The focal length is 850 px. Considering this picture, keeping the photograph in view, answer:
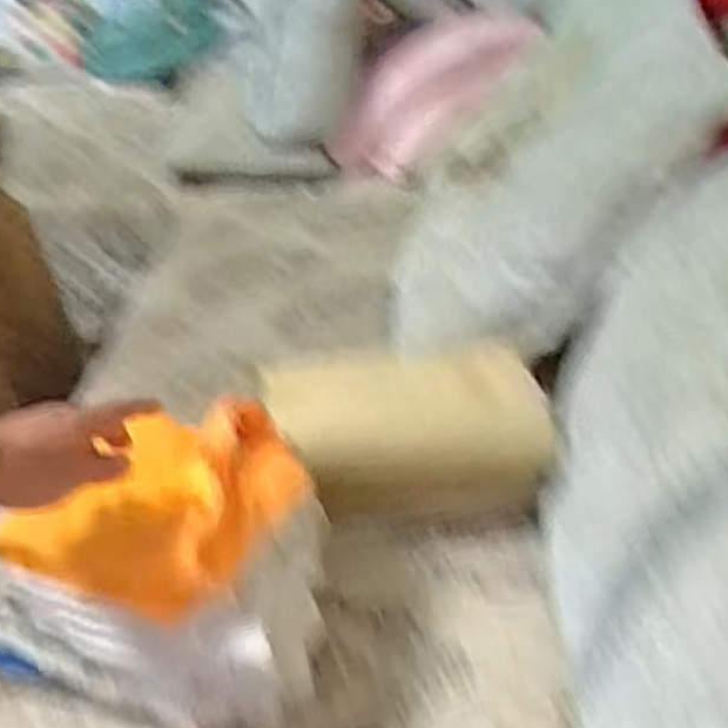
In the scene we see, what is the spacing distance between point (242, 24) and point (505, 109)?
150.3 cm

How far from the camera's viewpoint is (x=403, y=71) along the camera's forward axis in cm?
174.5

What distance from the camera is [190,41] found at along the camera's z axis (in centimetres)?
271.9

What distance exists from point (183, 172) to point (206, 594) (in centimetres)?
144.5

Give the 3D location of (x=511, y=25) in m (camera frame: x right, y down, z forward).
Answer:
(0.284, -0.654, 1.633)

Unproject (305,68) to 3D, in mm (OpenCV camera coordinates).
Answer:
(-119, -601, 1709)

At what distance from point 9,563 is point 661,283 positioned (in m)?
0.57

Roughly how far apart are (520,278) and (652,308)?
30.4cm

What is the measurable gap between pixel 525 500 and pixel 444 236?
54.2cm

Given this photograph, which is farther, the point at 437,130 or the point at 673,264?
the point at 437,130

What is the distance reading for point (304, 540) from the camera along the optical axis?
686 millimetres

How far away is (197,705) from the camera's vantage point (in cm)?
61.8

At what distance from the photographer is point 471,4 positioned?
5.372ft

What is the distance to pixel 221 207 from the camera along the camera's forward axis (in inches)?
71.97

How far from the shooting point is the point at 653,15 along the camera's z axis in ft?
3.62

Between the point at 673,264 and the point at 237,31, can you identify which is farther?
the point at 237,31

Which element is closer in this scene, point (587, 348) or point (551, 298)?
point (587, 348)

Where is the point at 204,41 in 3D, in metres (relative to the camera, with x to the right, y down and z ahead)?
(-0.510, -1.033, 2.679)

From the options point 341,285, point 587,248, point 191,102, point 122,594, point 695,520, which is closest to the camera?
point 695,520

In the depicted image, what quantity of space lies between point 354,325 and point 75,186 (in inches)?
38.05

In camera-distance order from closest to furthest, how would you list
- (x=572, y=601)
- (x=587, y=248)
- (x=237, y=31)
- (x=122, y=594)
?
(x=122, y=594), (x=572, y=601), (x=587, y=248), (x=237, y=31)

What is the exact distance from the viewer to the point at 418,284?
1.22 meters

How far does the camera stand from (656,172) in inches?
33.17
